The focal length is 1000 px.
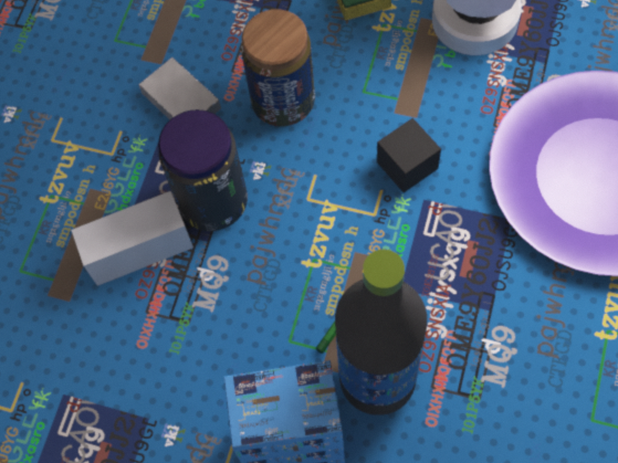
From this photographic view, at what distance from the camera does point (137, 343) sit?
102.5cm

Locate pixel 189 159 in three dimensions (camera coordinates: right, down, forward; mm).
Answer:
(-114, -69, 950)

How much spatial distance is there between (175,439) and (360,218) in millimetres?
301

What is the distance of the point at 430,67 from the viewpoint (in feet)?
3.73

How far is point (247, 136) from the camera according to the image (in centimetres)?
111.5

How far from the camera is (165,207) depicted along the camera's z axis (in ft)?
3.35

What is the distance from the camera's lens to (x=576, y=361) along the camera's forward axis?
99.7 cm

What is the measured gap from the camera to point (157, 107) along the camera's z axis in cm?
113.3

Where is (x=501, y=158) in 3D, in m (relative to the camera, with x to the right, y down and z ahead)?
(0.203, -0.077, 1.070)

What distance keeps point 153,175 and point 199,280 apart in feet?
0.45

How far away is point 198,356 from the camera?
1016 mm

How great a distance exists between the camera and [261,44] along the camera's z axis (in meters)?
1.01

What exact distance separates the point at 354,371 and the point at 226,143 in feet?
0.83

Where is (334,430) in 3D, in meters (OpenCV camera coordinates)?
(0.021, 0.163, 0.819)

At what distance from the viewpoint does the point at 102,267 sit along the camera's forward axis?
1.02 m
